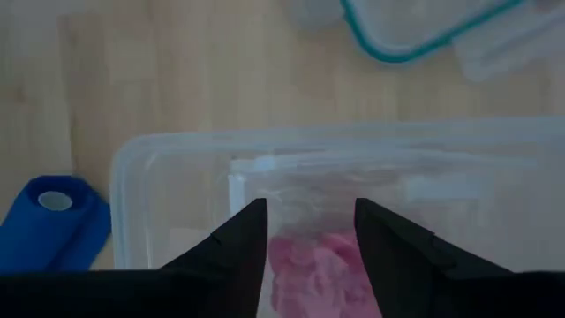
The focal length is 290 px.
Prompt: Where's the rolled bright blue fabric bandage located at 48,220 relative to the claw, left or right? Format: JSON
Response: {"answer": "left"}

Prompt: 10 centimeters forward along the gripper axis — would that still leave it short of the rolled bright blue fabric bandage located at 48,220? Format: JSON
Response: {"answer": false}

